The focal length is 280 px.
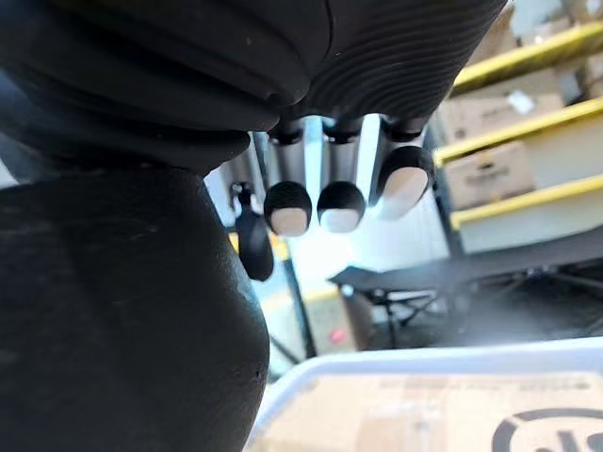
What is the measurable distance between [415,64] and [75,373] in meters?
0.092

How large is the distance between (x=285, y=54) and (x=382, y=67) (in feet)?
0.088

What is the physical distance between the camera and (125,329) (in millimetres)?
49

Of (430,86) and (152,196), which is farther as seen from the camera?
(430,86)

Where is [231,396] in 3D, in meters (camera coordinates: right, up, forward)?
(-0.013, -0.034, 0.061)

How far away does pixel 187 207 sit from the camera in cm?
6.1

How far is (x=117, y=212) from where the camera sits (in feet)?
0.166

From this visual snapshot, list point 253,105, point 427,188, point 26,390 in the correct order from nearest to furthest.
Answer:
point 26,390, point 253,105, point 427,188

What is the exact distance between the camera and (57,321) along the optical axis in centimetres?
4.4

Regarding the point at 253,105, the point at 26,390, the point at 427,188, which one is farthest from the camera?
the point at 427,188

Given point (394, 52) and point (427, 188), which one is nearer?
point (394, 52)

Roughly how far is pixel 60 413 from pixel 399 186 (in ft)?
0.338

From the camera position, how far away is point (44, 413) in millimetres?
41

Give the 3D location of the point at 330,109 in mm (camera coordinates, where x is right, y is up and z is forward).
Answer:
(11, 37, 84)

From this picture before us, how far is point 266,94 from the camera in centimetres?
6.4

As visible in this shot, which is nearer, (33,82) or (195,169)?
(33,82)

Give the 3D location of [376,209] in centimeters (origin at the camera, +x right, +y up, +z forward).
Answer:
(3.4, 1.1, 11.7)

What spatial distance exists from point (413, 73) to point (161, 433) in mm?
95

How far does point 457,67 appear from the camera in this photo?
0.251 ft

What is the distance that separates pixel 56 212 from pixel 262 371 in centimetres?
5.3

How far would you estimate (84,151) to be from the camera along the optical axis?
52 millimetres

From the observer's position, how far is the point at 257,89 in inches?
2.40

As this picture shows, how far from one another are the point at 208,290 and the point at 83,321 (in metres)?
0.022
